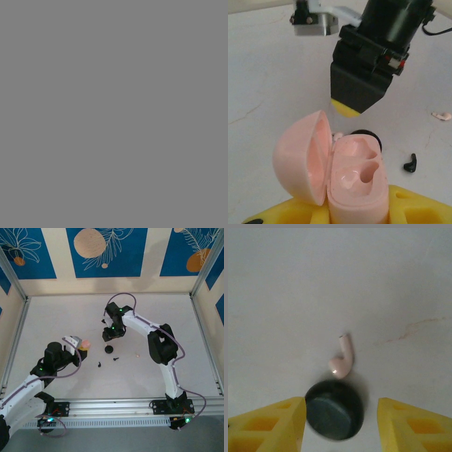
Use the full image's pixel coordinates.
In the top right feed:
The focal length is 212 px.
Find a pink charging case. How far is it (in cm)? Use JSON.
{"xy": [357, 182], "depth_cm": 7.4}
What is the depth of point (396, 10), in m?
0.184
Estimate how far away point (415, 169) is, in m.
0.280
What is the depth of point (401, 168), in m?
0.285
